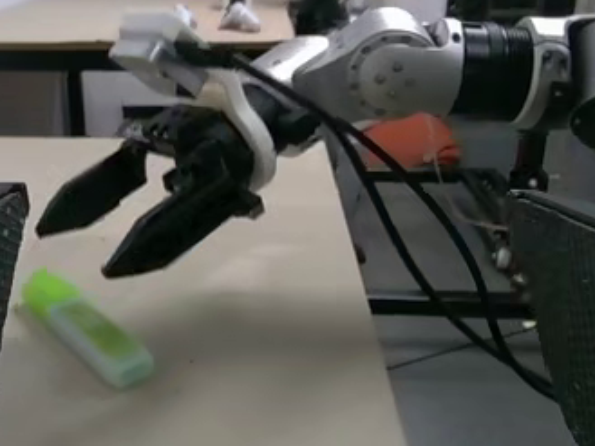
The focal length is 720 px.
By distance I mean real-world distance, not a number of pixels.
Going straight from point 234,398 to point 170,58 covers 0.18 m.
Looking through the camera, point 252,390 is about 0.37 m away.
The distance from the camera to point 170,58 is 0.36 m.
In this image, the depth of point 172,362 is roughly 0.38 m.
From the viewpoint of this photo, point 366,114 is 0.40 m away.
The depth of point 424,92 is 0.39 m.
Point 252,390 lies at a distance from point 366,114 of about 0.16 m.
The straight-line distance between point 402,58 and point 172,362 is 0.20 m.
